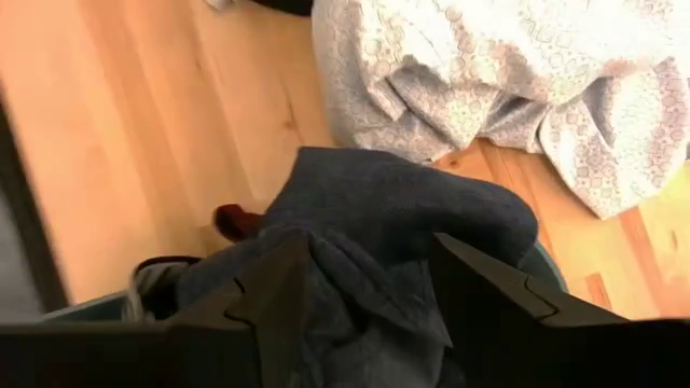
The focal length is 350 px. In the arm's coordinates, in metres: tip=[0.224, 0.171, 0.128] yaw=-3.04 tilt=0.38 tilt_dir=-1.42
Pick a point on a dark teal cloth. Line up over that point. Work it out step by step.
Dark teal cloth: pixel (376, 268)
Spot straight below the gripper: (374, 250)
Offset right in the image ~ 0.001 m
Offset up in the image ~ -0.006 m
Image right, in the arm's axes = (cos(yaw), sin(yaw)) = (cos(-3.04), sin(-3.04)) = (-0.995, -0.101)
Image up, in the arm's axes = (-sin(yaw), cos(yaw)) = (0.101, -0.995)
Move = offset right * image right + offset up * image up = 0.001 * (-0.995, -0.101) + (-0.006) * (0.101, -0.995) = (-0.002, 0.006) m
Goal = tip + move = (0.224, 0.171) + (-0.002, 0.006) = (0.222, 0.177) m
Distance to move = sqrt((-0.002)**2 + 0.006**2) = 0.006 m
Lined up to begin with (within 0.02 m)? 0.006 < 0.02, so yes
